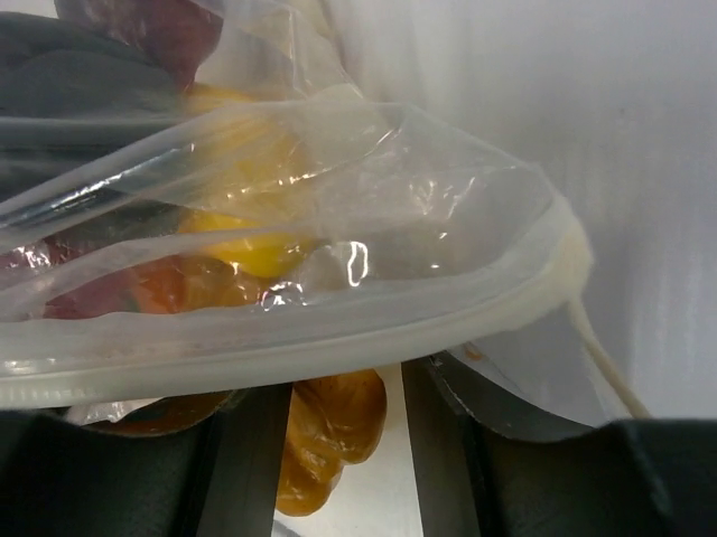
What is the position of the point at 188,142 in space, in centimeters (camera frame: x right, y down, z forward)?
(-5.7, -4.4, 14.7)

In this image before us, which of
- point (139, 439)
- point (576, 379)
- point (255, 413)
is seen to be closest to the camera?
point (139, 439)

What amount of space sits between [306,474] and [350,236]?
7.6cm

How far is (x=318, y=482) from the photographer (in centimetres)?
13.7

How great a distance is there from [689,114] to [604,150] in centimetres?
1.8

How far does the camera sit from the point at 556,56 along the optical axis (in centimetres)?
11.0

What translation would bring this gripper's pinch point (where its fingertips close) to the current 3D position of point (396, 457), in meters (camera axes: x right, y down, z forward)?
(0.018, 0.050, 0.017)

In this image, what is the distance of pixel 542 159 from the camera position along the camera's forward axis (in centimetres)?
11.6

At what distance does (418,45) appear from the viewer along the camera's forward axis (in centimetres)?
13.3

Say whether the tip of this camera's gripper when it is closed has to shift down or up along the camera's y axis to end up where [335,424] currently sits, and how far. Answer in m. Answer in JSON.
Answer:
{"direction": "down", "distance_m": 0.025}

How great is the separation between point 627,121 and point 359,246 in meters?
0.076

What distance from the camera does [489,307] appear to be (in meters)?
0.122

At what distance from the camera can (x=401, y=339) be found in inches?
4.65

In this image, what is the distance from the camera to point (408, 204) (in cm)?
13.4

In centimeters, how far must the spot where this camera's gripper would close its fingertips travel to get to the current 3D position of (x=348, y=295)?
2.3

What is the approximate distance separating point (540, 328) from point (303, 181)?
84 millimetres

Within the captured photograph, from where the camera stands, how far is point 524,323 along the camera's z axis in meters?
0.126

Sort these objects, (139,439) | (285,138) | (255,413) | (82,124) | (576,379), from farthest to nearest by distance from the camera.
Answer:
(82,124), (285,138), (576,379), (255,413), (139,439)

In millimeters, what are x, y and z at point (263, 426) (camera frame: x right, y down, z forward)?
(-20, 33, 93)

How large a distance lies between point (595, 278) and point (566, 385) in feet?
0.104

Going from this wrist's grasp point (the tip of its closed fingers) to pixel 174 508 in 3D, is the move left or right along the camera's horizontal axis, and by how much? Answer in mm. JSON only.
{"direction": "left", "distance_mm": 20}

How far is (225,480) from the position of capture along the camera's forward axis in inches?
2.60

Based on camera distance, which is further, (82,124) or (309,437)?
(82,124)

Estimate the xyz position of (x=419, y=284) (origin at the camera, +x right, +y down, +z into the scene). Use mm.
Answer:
(18, 4, 129)

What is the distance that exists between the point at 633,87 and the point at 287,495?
146 millimetres

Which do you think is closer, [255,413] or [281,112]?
[255,413]

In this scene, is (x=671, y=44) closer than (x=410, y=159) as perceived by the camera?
Yes
